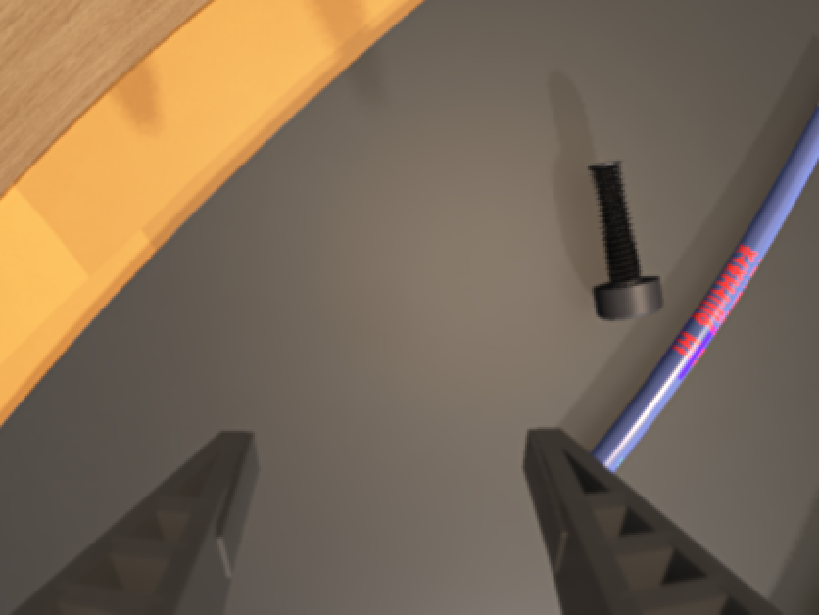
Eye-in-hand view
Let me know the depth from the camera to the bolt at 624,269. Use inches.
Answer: 4.9 inches
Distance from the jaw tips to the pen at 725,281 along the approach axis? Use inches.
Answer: 1.6 inches
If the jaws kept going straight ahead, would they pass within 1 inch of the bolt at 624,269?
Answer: No
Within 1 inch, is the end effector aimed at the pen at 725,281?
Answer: No
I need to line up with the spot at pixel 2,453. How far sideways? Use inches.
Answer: Left 3.7 inches
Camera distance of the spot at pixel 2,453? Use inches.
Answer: 4.9 inches
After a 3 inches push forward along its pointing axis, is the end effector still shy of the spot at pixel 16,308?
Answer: No
